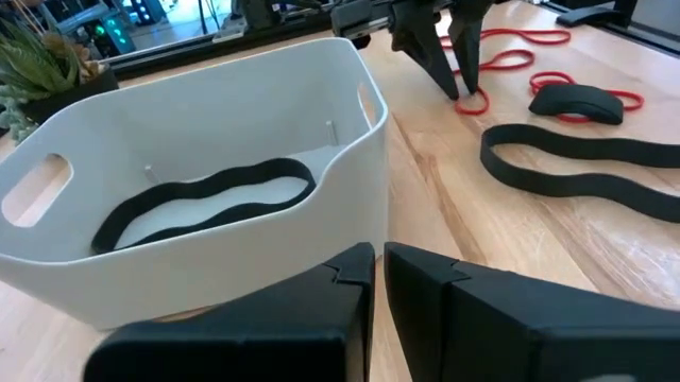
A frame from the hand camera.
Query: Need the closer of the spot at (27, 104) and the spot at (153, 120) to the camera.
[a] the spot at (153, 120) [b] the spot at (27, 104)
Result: [a]
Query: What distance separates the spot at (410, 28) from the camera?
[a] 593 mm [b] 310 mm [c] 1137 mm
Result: [b]
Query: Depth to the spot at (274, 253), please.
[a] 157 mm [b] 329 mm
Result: [a]
